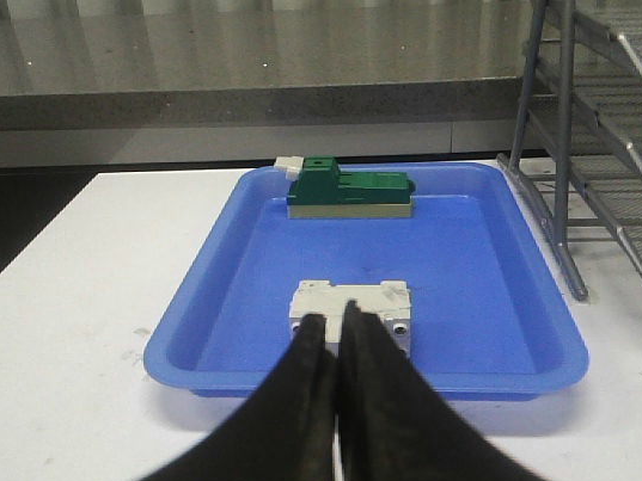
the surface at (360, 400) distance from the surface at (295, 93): 595 millimeters
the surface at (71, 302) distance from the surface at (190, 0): 946 millimeters
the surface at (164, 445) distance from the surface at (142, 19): 1038 millimeters
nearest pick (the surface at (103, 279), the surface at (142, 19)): the surface at (103, 279)
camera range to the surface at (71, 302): 468 millimeters
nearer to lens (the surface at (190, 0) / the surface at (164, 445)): the surface at (164, 445)
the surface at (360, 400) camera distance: 89 millimeters
